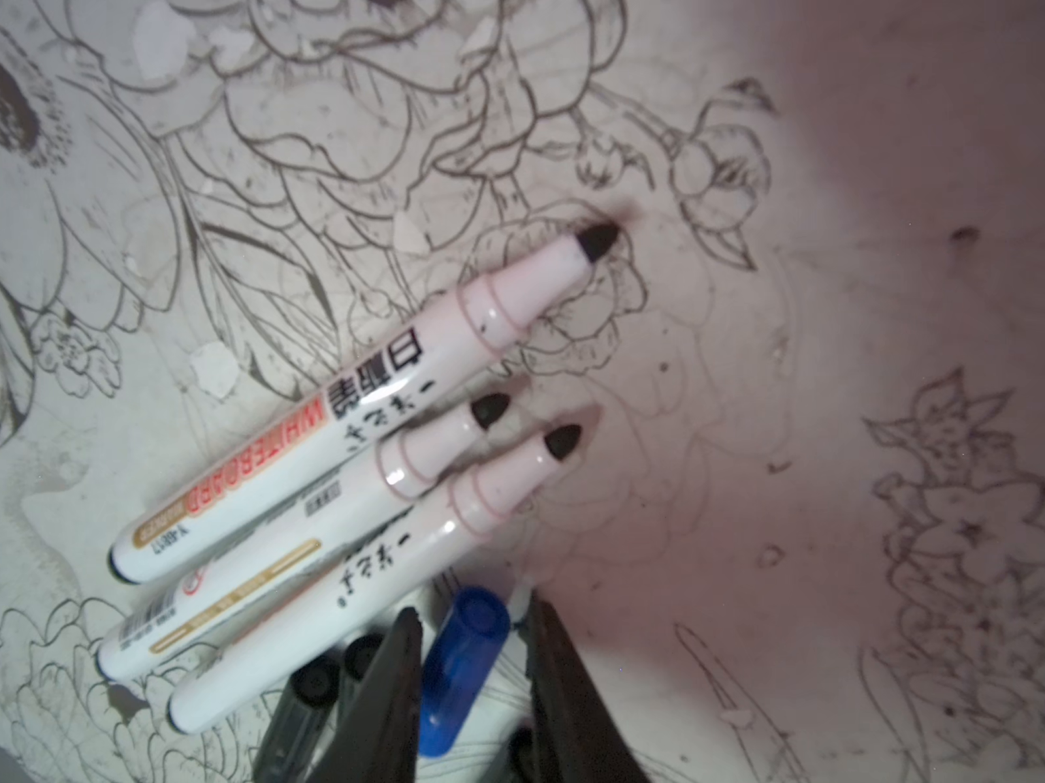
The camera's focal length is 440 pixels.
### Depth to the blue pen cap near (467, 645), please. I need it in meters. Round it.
0.09

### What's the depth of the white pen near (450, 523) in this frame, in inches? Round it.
3

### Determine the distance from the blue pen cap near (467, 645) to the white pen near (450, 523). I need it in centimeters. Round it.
3

